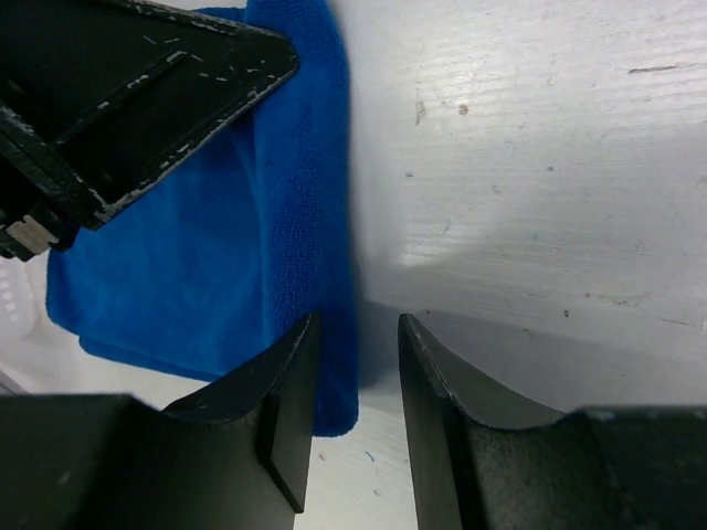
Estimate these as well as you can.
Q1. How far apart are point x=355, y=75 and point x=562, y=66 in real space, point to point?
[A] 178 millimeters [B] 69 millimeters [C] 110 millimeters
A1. B

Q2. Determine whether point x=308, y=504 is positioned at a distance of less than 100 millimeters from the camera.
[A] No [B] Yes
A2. A

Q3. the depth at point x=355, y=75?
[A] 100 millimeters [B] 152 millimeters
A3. B

